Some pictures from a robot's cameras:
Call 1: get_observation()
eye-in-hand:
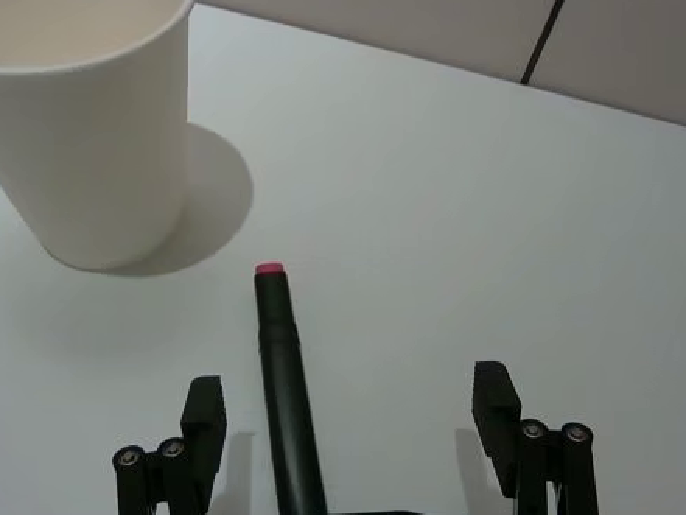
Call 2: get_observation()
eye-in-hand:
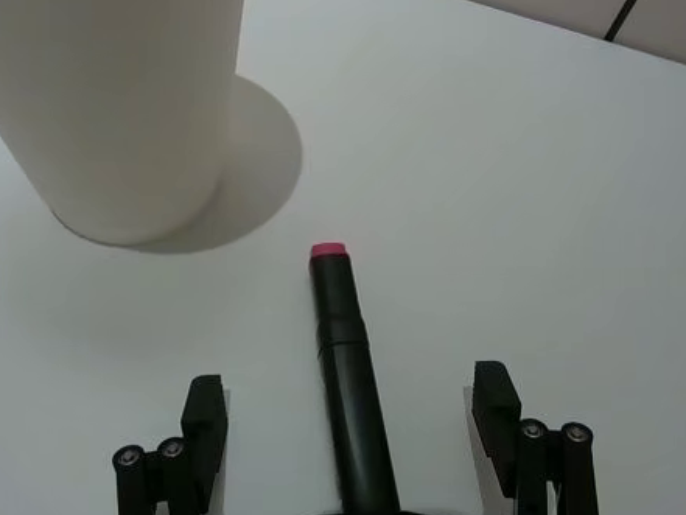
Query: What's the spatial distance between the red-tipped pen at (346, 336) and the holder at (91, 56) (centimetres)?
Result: 10.7 cm
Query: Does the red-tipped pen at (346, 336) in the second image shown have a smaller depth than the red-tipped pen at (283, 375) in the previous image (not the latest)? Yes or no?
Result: Yes
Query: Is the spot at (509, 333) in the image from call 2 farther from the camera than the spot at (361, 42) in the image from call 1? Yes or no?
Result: No
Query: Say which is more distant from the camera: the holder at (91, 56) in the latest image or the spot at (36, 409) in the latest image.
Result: The spot at (36, 409) in the latest image
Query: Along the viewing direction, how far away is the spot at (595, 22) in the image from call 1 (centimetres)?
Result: 31.6 cm
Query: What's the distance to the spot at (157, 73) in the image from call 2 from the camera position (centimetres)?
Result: 14.3 cm
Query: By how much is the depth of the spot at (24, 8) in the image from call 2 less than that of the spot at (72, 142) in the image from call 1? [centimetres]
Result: 6.8 cm
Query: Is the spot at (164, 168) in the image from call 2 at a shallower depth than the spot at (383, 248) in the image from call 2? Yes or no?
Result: Yes
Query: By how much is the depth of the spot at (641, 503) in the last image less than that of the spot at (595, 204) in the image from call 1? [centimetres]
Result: 11.3 cm
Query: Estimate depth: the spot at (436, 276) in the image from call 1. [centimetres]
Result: 27.7 cm
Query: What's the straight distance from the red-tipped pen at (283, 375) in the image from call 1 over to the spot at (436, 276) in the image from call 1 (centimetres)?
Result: 8.9 cm
